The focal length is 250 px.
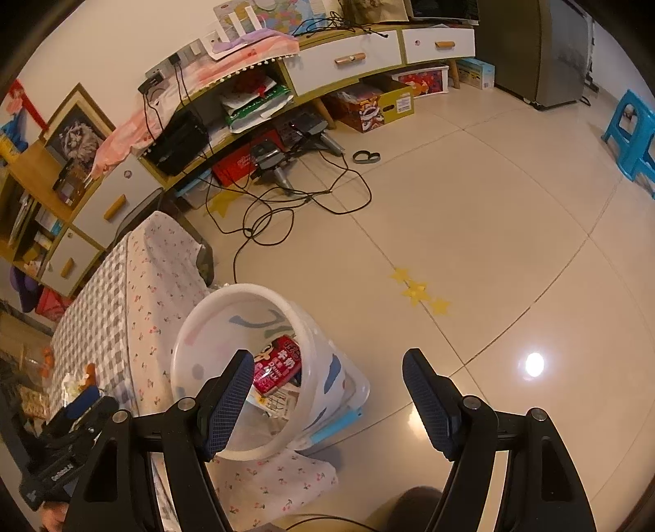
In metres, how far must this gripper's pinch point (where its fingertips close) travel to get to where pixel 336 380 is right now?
0.178

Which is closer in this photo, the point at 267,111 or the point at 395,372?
the point at 395,372

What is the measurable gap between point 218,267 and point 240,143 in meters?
0.470

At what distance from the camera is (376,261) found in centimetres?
57.8

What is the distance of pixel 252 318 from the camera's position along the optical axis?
327mm

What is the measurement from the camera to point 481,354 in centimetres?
43.1

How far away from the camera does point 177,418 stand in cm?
6.4

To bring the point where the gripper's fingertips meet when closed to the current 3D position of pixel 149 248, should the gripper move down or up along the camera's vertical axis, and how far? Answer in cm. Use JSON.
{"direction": "up", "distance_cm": 11.0}

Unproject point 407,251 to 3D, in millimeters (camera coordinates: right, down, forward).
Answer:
(183, -85, 568)

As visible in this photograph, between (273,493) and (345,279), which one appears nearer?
(273,493)

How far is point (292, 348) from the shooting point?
32.3 centimetres

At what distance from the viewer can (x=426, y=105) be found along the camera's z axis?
821 mm

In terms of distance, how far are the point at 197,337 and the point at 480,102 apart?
135.0cm

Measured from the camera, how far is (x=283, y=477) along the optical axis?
266 millimetres

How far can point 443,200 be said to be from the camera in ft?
1.967

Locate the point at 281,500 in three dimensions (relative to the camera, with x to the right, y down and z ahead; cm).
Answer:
(-5.7, 25.5, 21.9)

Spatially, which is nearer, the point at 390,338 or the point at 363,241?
the point at 390,338

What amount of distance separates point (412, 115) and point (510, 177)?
1.563ft

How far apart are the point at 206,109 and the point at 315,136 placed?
471 mm

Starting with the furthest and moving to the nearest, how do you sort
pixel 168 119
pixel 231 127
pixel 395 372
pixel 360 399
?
pixel 231 127, pixel 168 119, pixel 395 372, pixel 360 399

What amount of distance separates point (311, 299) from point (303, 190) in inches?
14.58

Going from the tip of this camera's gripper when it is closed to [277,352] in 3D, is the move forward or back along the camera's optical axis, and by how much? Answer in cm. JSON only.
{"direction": "forward", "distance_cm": 18.6}

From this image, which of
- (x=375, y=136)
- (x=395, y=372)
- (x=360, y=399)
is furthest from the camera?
(x=375, y=136)

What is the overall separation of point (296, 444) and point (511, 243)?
2.083ft

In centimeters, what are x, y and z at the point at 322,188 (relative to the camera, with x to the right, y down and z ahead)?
(-1.9, -30.5, 72.8)

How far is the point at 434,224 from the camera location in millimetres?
577

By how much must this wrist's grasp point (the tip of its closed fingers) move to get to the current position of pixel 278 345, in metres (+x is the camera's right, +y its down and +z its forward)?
(-0.067, 0.039, 0.197)
